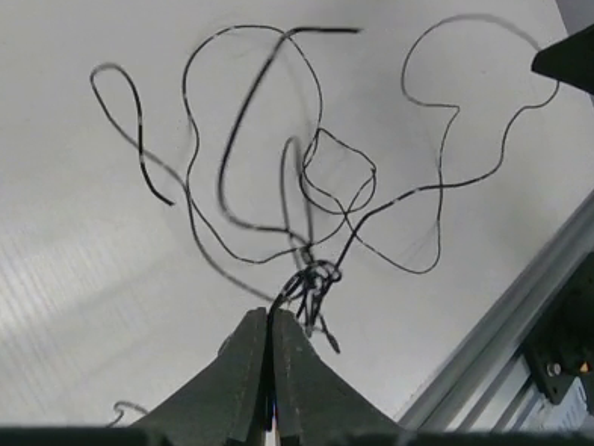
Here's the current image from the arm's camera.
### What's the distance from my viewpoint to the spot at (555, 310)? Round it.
~59 centimetres.

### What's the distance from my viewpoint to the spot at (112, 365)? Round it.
~29 centimetres.

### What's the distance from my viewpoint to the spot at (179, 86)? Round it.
~35 centimetres.

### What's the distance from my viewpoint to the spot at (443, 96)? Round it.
~54 centimetres.

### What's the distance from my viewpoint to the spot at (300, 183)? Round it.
~40 centimetres.

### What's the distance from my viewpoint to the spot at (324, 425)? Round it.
~8 centimetres.

